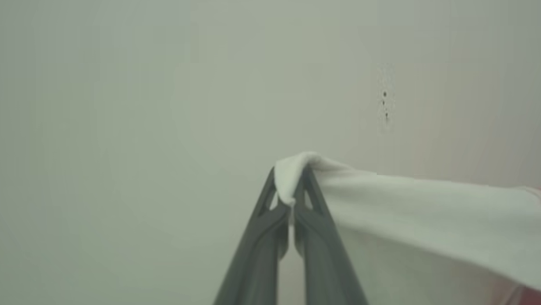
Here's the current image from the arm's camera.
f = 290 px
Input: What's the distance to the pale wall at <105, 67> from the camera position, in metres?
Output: The depth is 0.358 m.
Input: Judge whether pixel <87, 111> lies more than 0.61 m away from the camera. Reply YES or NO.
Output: NO
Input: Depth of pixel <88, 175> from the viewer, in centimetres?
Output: I'd estimate 34.4 cm.
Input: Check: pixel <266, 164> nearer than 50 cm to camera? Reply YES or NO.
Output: YES
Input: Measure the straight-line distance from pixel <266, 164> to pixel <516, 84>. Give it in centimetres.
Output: approx 35.0 cm
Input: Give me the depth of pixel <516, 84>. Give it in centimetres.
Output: The camera is 34.1 cm from pixel <516, 84>.
